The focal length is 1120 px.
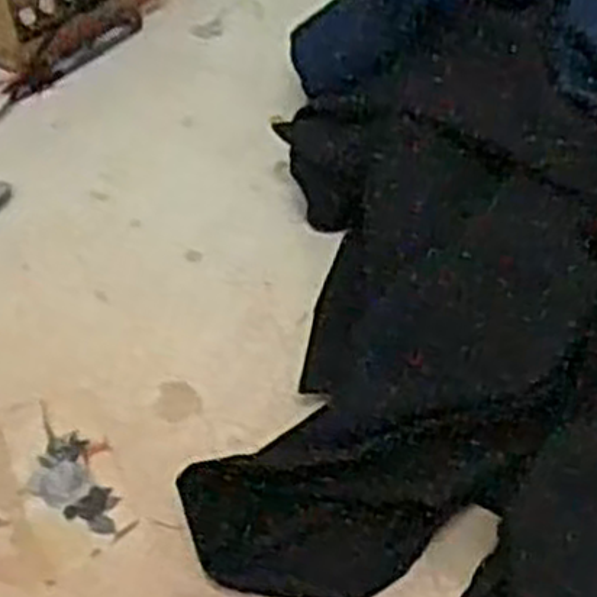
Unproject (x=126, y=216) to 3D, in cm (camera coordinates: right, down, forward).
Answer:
(-9.7, -4.6, 64.2)

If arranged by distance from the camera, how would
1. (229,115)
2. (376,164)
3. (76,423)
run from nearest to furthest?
(76,423), (376,164), (229,115)

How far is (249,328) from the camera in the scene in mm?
557

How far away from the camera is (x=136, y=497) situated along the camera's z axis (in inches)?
19.05

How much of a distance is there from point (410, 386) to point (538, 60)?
0.182m

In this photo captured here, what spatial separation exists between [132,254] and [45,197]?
2.93 inches

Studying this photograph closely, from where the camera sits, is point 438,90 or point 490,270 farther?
point 438,90

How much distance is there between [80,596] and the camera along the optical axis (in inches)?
17.81

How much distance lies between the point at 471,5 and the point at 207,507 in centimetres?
30.9

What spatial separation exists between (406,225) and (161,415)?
14.9 cm

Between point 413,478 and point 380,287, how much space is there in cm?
10.7

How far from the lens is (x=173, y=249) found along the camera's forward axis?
0.613 meters

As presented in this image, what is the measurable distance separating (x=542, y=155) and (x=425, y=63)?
10.3 cm

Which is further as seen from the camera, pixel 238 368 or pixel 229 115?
pixel 229 115

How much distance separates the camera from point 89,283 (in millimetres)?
597

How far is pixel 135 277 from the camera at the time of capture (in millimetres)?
597

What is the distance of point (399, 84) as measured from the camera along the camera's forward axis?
60.0cm

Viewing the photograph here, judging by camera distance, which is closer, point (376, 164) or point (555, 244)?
point (555, 244)

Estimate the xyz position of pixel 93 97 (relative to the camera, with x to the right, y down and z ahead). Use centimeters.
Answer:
(-13.0, -12.6, 72.6)

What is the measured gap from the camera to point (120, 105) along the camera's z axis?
0.720 m

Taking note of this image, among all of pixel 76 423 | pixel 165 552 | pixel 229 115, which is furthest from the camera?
pixel 229 115

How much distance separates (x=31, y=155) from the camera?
0.684m

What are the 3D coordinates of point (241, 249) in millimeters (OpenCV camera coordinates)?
(-31, -25, 605)
